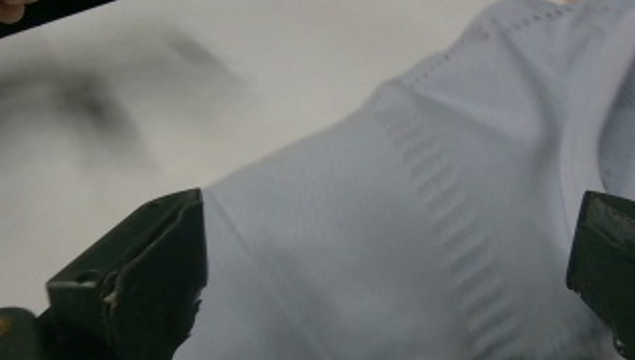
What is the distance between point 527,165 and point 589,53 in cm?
7.1

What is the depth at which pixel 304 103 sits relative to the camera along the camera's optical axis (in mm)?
313

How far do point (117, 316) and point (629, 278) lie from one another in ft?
0.274

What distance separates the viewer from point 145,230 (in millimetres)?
75

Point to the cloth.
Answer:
(459, 250)

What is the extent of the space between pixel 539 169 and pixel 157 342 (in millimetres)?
134

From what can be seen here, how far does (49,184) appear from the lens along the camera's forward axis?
0.958 feet

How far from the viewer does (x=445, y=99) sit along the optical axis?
0.183m

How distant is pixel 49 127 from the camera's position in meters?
0.344

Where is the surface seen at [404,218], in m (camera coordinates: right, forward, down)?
(0.030, 0.148, 0.013)

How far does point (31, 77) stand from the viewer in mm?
417

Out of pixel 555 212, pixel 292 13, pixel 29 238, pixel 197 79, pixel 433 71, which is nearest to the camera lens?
pixel 555 212

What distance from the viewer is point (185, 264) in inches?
3.25

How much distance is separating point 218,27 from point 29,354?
420 millimetres

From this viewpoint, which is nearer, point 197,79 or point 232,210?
point 232,210

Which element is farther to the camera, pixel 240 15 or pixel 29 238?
pixel 240 15

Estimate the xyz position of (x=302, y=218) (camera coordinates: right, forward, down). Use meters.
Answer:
(-0.005, 0.155, 0.014)

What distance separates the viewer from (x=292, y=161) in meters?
0.169
